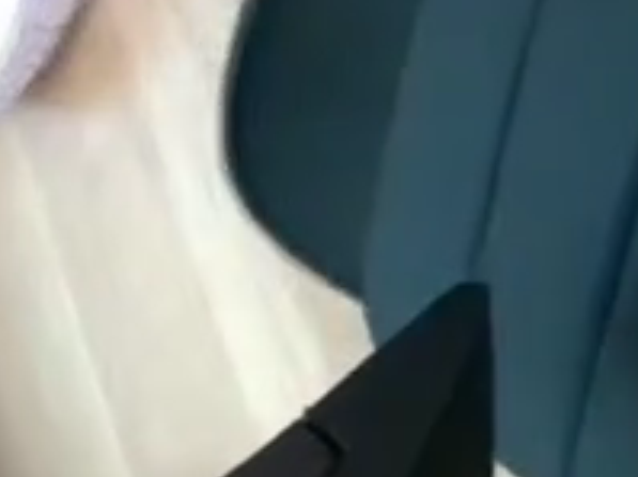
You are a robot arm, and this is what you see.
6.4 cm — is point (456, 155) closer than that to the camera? nope
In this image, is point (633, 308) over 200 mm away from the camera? nope
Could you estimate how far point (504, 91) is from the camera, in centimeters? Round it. 12 cm
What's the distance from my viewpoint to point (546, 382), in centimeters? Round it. 12 cm
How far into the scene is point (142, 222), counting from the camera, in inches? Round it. 10 in
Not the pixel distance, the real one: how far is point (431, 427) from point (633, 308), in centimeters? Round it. 5 cm
